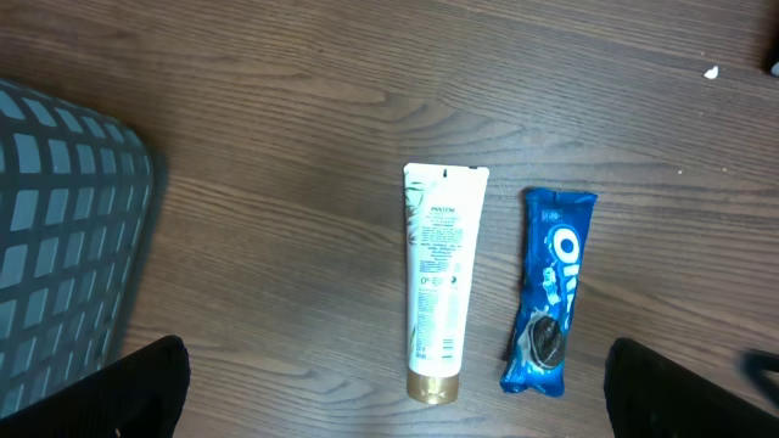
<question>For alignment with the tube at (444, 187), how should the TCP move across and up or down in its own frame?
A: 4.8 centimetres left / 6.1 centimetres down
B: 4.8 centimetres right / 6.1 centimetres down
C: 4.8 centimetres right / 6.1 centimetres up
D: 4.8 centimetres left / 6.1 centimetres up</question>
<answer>B</answer>
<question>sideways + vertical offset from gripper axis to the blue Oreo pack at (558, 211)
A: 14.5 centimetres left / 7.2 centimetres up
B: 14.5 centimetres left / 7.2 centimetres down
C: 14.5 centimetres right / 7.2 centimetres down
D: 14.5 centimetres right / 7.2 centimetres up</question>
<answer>C</answer>
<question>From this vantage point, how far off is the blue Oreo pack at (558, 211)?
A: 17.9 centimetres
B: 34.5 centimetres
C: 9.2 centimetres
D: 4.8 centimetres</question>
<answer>B</answer>
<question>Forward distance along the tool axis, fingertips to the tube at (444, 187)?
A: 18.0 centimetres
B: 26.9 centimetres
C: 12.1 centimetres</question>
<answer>B</answer>
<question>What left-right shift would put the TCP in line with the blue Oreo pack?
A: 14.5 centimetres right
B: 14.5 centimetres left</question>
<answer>A</answer>
